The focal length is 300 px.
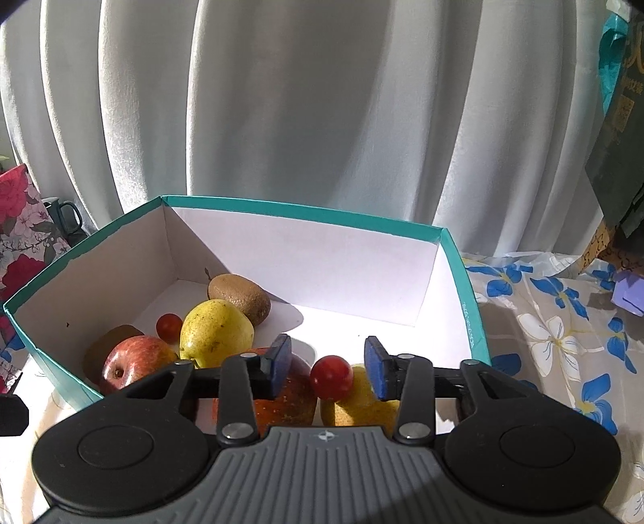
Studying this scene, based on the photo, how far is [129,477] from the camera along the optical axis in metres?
0.035

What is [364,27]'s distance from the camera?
26.6cm

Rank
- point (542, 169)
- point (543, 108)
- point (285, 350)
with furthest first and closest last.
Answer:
point (542, 169) > point (543, 108) > point (285, 350)

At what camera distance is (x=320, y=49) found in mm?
281

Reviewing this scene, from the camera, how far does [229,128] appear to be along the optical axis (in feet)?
1.054

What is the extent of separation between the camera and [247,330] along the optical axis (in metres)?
0.220

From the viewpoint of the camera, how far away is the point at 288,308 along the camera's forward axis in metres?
0.303

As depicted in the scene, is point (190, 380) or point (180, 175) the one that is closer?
point (190, 380)

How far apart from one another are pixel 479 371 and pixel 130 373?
0.197 metres

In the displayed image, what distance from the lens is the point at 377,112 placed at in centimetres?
32.9

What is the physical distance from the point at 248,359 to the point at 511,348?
0.915ft

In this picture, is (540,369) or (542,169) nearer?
(540,369)

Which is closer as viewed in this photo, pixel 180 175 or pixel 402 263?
pixel 402 263

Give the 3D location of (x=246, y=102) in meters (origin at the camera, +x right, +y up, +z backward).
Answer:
(-0.094, 0.199, -0.306)

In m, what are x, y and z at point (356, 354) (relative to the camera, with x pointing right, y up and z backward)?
(0.027, -0.073, -0.258)

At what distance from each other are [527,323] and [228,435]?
1.146 ft

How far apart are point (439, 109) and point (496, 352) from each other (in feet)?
0.950

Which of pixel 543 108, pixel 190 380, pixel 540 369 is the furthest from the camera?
pixel 543 108

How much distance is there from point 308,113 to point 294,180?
91 mm

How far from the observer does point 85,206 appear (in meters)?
0.369

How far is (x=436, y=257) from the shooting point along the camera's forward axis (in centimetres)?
24.1

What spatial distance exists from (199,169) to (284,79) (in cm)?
15.3

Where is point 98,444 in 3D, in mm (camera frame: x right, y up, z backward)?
(-47, -36, -40)
